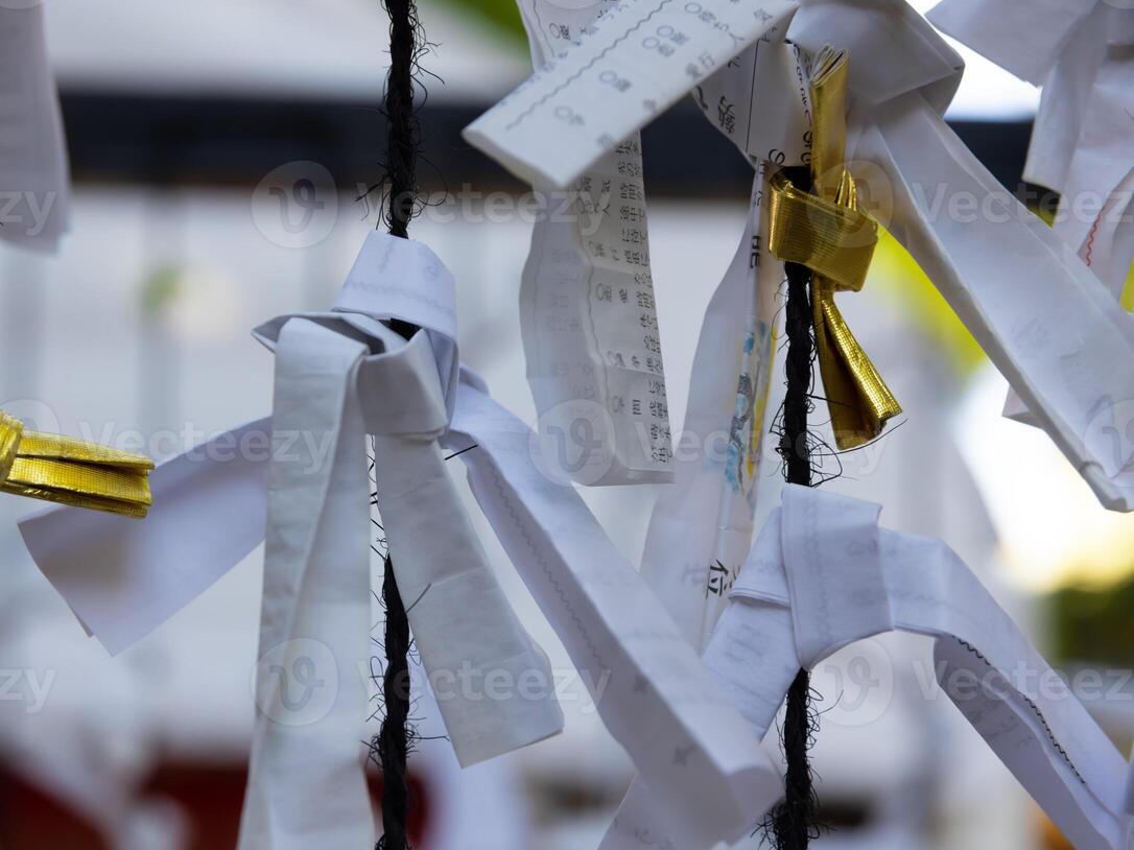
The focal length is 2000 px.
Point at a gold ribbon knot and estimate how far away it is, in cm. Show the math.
Position in the image: (832, 258)
Opposite edges: (820, 55), (853, 445)
Apparent size = √((853 - 820)² + (445 - 55)²) = 391 px
True size ≈ 5.2 cm
Distance = focal length · true size / apparent size = 2000 · 5.2 / 391 = 26.6 cm
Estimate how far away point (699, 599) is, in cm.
27.0
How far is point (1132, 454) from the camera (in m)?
0.253
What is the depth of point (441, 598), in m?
0.249
